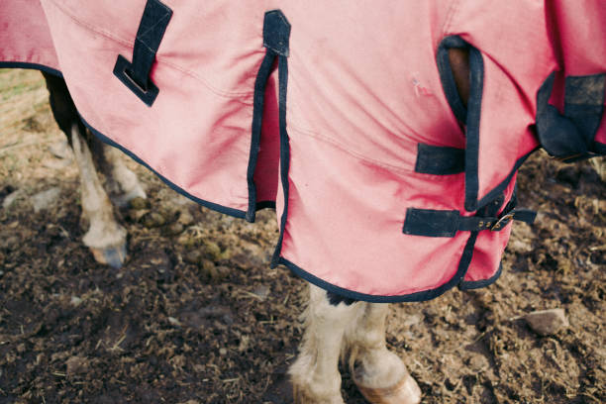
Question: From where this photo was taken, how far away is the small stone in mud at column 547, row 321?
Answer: 1.64 metres

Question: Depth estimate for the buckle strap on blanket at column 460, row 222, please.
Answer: 1.06 metres

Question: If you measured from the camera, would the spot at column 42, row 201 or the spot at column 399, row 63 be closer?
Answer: the spot at column 399, row 63

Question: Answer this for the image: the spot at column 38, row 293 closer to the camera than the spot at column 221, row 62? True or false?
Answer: false

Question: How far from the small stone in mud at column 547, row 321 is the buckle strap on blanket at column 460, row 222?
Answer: 0.74 metres

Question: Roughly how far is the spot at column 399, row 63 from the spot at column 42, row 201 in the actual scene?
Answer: 1.42 metres

